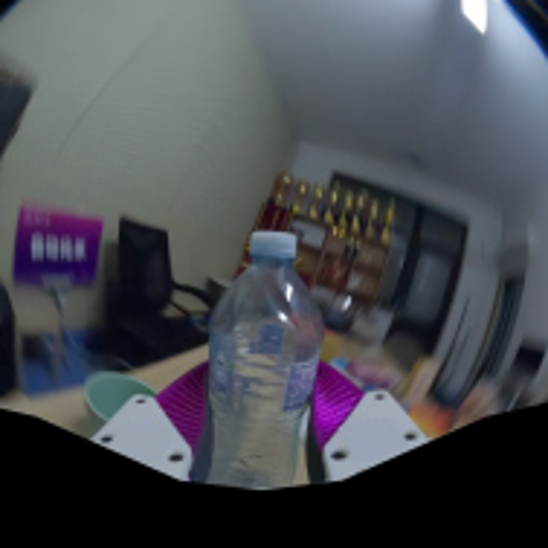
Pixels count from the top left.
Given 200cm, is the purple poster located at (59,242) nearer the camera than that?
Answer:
yes
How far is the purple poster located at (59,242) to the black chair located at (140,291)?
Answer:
591mm
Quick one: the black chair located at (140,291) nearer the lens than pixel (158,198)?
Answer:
yes
